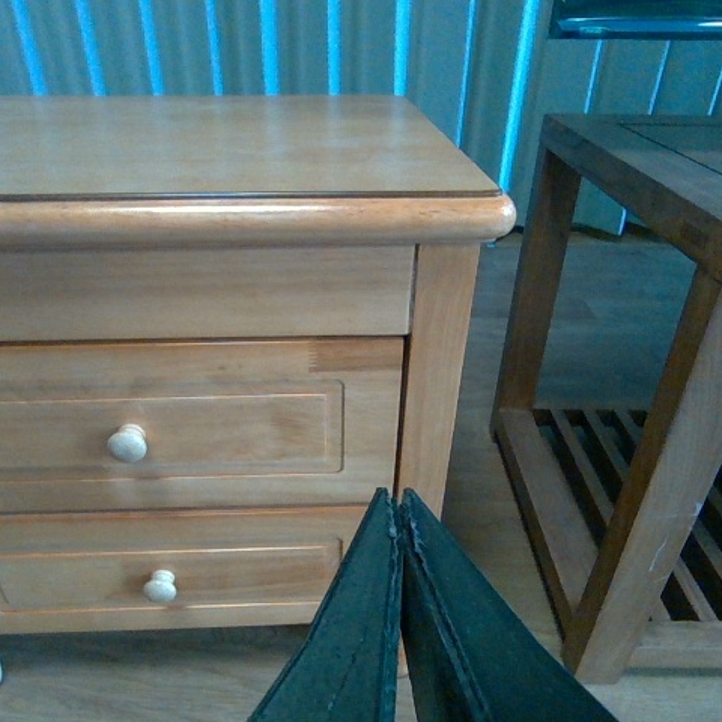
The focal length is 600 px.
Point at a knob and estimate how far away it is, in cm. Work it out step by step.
Position in the image: (128, 442)
Opposite edges: (107, 443), (146, 443)
Span in the image = 146 - 107 = 39 px
Actual span ≈ 2.5 cm
Distance from the camera = focal length * actual span / span in the image = 600 * 2.5 / 39 = 38.5 cm
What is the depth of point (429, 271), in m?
0.358
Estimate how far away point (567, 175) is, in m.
0.673
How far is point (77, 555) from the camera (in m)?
0.473
